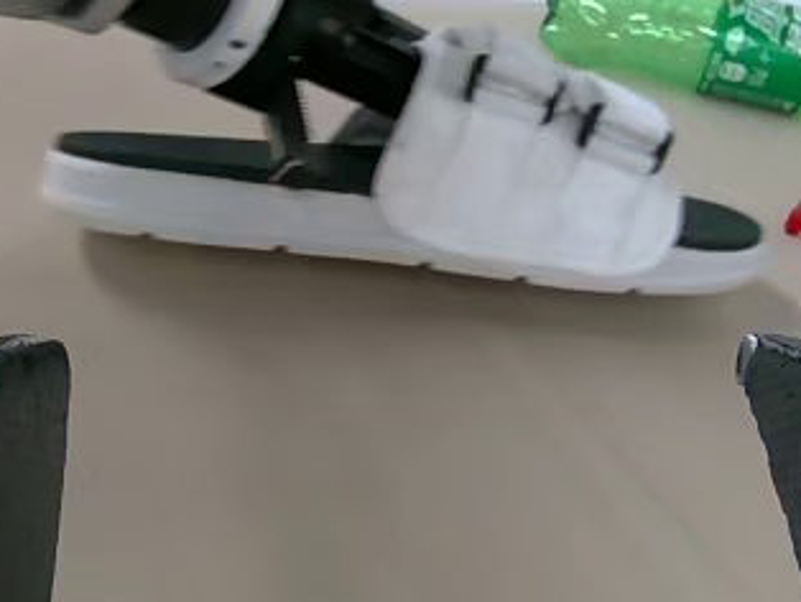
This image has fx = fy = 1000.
Give your best guess for how wide the labelled strap at column 521, row 161 is. Use inches.
=> Around 2.5 inches
Distance of the black footbed at column 340, row 169 from the lens (inches)?
=> Around 12.7 inches
Estimate the camera's range to the labelled strap at column 521, row 161. Use inches.
=> Around 12.3 inches
